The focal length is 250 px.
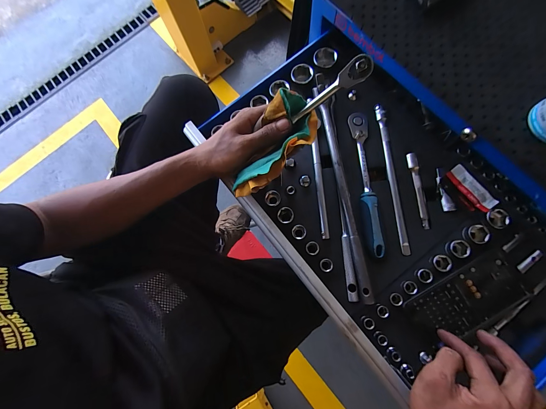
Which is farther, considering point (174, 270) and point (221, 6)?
point (221, 6)

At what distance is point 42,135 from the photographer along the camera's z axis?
1.481 meters

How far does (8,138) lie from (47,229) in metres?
1.786

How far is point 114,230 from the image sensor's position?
0.381 meters

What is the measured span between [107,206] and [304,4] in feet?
1.969

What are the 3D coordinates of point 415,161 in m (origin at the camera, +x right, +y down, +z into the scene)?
(0.234, -0.071, 0.412)

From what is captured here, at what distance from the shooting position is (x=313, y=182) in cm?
41.9

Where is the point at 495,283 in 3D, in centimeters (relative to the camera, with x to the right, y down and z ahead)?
(30.9, 11.1, 35.1)

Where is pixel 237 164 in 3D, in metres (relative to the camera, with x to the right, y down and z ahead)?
(-0.049, -0.054, 0.339)

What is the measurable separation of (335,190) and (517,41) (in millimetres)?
328

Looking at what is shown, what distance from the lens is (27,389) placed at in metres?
0.190

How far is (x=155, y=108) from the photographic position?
44.5 centimetres

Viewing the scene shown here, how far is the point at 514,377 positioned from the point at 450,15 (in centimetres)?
47.4

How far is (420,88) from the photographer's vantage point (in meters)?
0.376

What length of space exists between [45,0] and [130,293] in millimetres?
2360

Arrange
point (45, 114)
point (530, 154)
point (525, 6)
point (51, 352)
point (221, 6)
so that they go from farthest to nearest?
point (45, 114)
point (221, 6)
point (525, 6)
point (530, 154)
point (51, 352)

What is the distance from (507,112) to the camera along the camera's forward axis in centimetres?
33.7

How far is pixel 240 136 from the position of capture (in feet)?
1.067

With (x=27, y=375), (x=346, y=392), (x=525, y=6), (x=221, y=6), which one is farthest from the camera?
(x=221, y=6)

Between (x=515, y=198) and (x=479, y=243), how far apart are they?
0.094m

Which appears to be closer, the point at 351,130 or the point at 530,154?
the point at 530,154

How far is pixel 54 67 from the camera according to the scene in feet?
5.115

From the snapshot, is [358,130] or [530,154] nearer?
[530,154]
